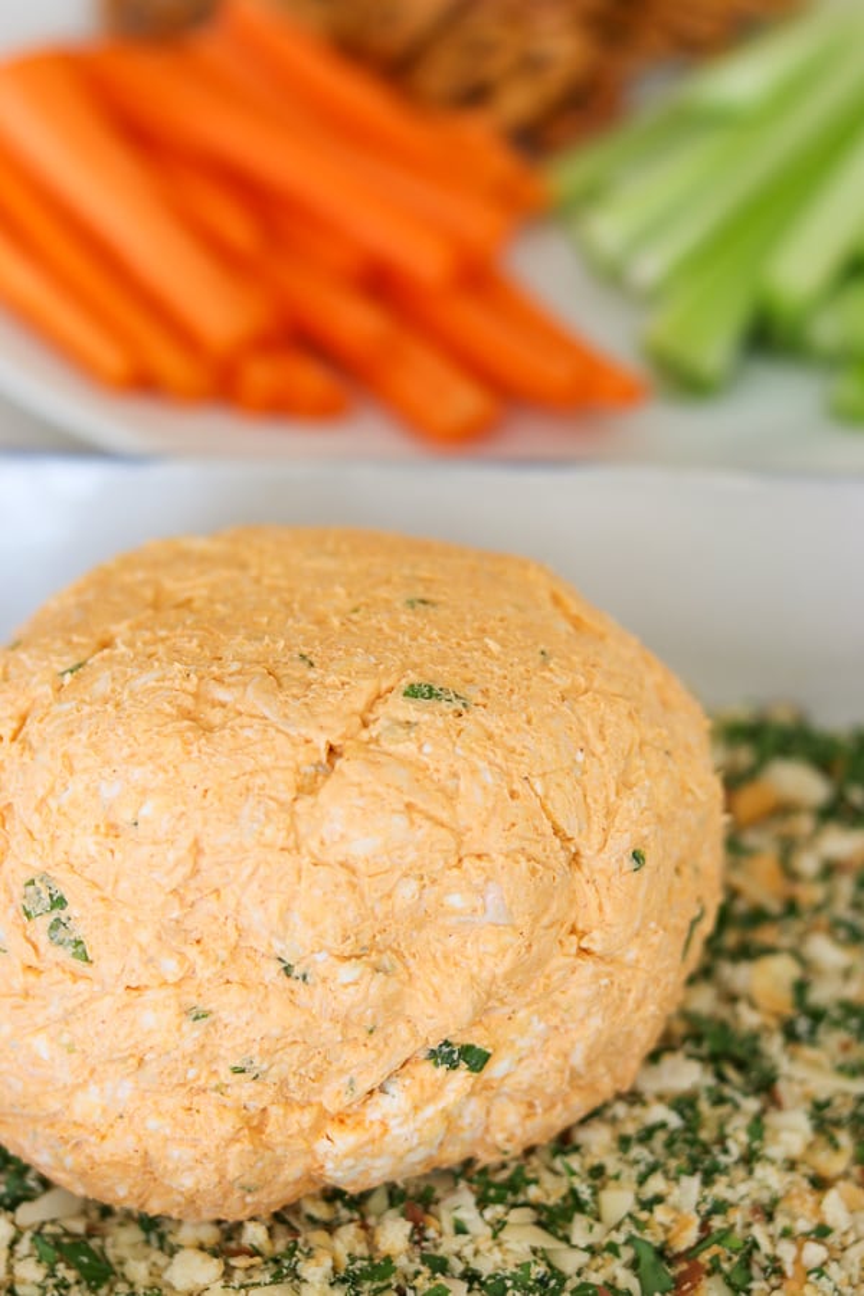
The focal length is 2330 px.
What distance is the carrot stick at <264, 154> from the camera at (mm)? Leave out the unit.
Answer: 445
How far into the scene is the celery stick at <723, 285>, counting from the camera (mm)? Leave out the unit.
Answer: 455
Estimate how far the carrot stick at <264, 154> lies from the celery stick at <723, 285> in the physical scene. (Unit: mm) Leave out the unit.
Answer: 92
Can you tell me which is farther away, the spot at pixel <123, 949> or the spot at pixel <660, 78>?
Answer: spot at pixel <660, 78>
